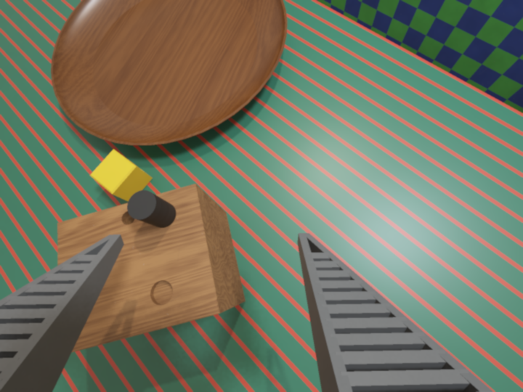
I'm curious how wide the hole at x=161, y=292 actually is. 0.5 inches
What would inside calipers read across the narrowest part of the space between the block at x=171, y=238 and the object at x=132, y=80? 2.7 inches
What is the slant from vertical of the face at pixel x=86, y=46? 64°
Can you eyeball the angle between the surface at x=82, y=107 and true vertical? 59°
